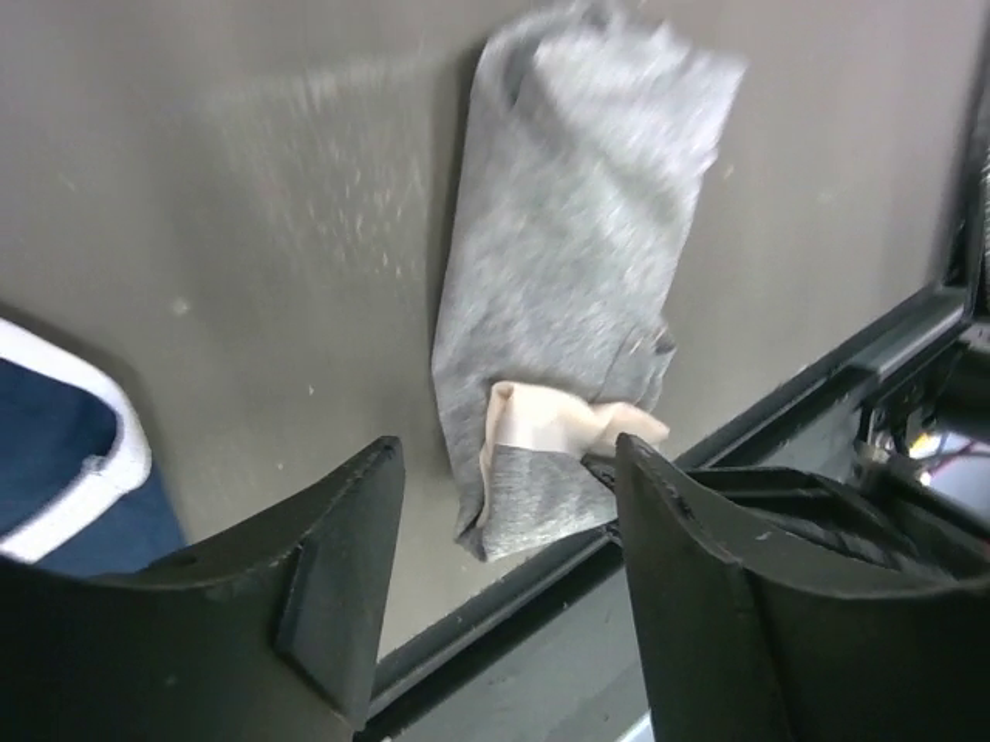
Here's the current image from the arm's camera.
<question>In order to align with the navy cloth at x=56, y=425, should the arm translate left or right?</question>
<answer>Left.</answer>
